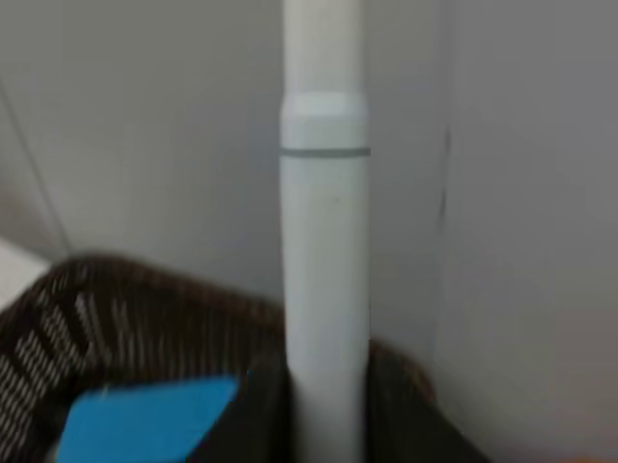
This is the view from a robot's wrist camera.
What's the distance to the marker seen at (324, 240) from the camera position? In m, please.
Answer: The marker seen at (324, 240) sits about 0.09 m away.
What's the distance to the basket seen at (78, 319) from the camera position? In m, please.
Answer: Estimated at 0.47 m.
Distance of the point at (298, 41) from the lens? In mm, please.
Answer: Maybe 83 mm.
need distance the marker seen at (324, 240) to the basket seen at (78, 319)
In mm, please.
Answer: Best guess: 437 mm.
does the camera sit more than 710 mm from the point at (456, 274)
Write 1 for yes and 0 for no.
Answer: 0
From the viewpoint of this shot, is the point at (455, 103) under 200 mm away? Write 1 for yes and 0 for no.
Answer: 0
